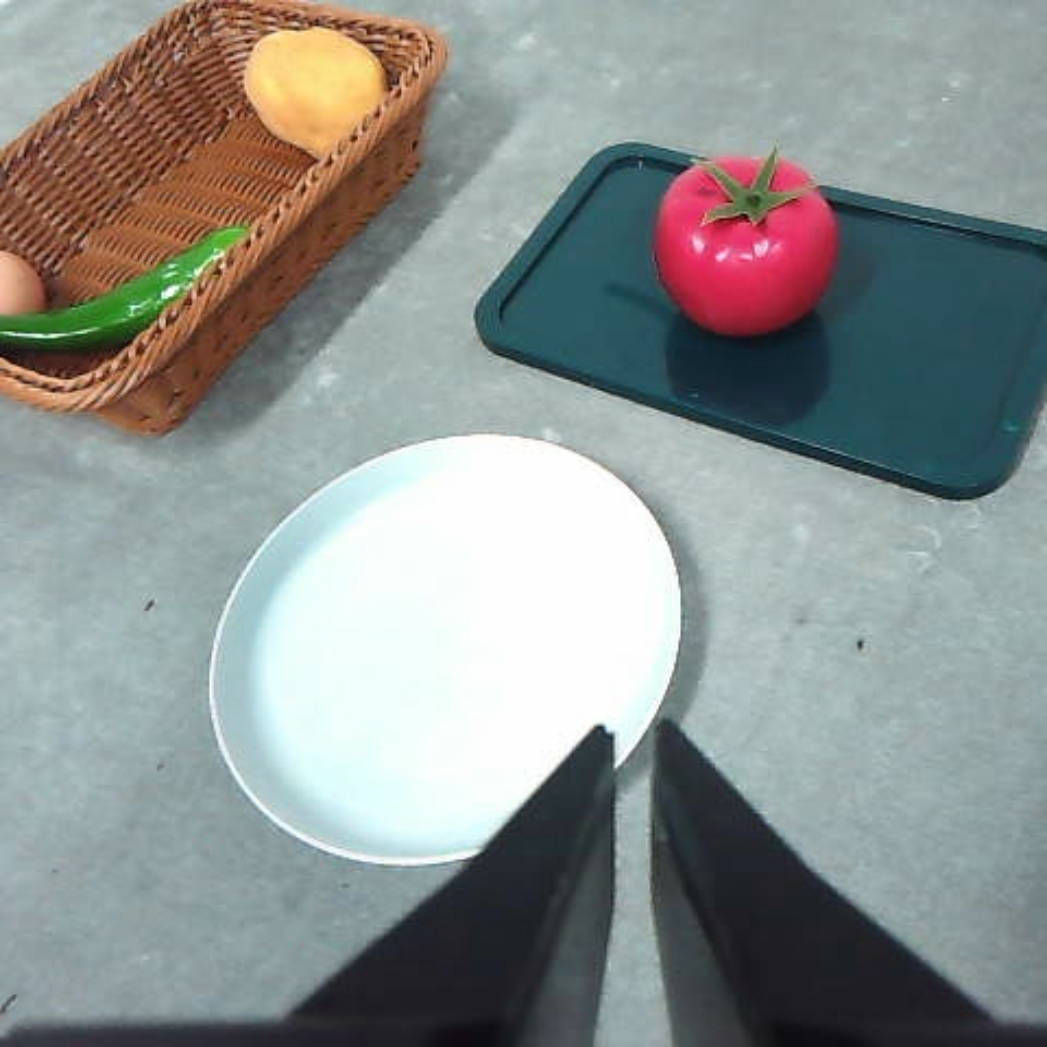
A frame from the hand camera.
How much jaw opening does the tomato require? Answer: Approximately 8.2 cm.
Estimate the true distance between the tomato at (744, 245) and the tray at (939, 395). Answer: I'd say 10.8 cm.
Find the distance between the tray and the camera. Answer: That's 43.5 cm.
